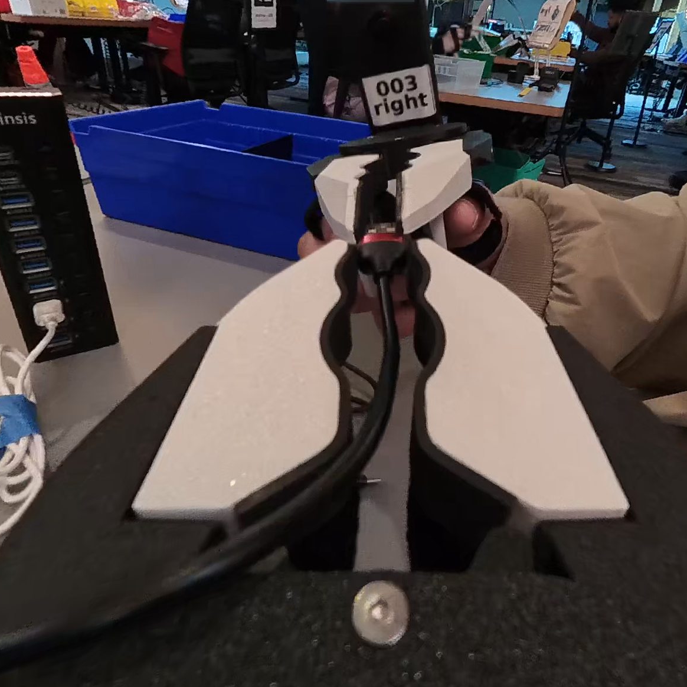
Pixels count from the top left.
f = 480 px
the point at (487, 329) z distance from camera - 9.1 centimetres
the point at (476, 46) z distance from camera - 261.4 centimetres
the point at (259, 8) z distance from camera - 167.1 centimetres
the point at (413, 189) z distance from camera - 15.8 centimetres
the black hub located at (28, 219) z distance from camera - 28.4 centimetres
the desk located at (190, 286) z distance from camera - 42.4 centimetres
